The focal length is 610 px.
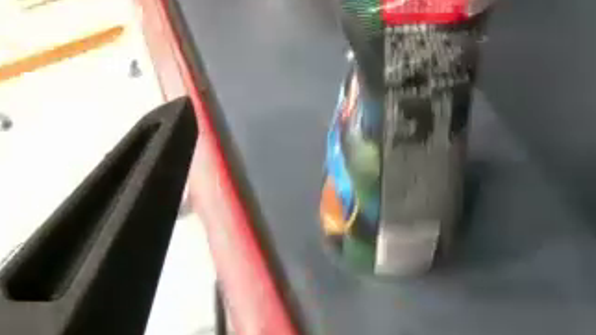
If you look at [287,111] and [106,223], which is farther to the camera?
[287,111]

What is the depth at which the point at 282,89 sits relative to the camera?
36.5 centimetres

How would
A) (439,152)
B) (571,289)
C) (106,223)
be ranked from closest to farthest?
(106,223) → (439,152) → (571,289)

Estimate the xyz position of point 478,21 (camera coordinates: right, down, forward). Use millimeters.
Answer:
(48, -39, 156)

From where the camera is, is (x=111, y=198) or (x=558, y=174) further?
(x=558, y=174)

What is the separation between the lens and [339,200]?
0.246 meters

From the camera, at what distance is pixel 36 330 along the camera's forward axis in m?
0.078

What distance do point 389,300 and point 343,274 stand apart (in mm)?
25

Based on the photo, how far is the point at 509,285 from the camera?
10.93 inches

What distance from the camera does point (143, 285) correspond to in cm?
10.2

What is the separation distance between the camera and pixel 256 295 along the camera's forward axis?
0.297 metres

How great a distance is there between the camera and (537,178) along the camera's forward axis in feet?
1.031

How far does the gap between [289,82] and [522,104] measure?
0.465ft

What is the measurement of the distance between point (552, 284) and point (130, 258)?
0.771ft

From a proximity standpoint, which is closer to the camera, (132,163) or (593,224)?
(132,163)

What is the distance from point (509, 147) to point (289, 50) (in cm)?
15.1

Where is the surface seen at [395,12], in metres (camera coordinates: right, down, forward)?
(0.024, -0.039, 0.147)

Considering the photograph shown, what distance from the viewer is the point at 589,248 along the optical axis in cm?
28.5

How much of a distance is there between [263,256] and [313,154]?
0.064m

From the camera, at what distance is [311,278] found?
290 mm

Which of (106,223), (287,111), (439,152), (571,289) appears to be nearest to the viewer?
(106,223)

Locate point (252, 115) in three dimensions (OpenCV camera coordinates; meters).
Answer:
(-0.025, -0.030, 0.353)
